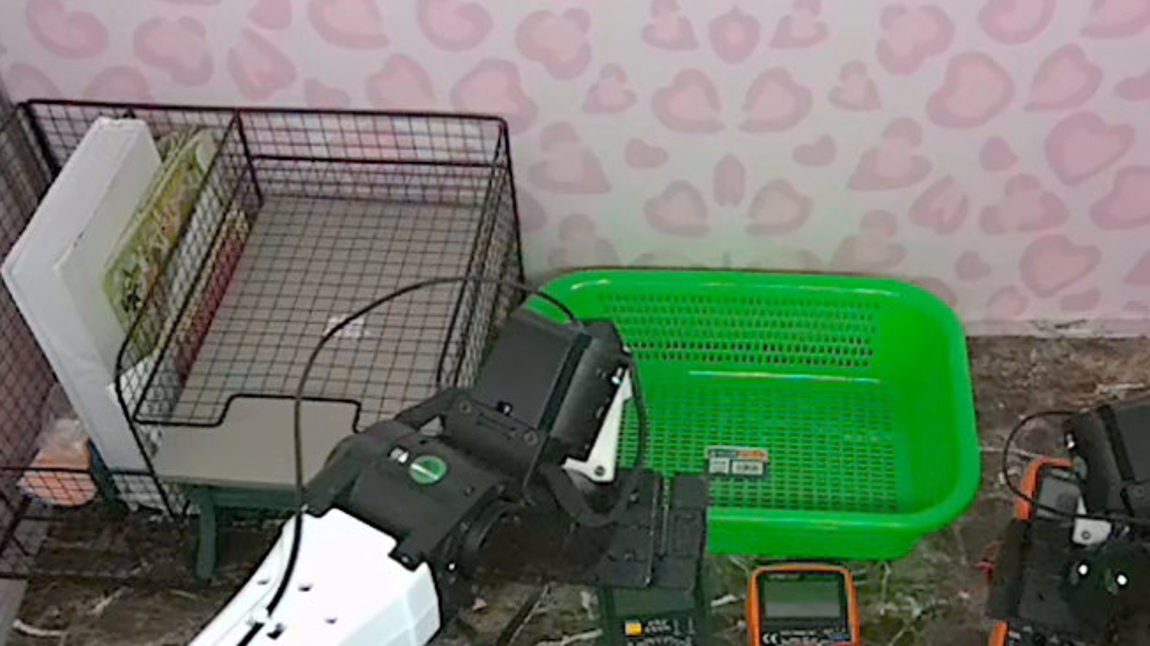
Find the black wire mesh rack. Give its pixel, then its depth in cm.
(192, 298), 98.1 cm
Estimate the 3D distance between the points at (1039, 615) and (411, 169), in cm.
61.5
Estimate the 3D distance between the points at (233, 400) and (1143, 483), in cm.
59.5
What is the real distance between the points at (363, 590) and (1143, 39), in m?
0.82
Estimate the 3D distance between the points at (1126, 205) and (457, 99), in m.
0.59
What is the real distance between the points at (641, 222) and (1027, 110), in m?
0.34
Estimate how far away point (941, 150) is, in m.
1.12
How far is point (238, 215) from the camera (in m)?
1.07
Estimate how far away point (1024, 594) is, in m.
0.84
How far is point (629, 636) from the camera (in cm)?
99.9
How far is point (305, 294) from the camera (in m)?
1.11
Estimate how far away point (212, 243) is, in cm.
102.3
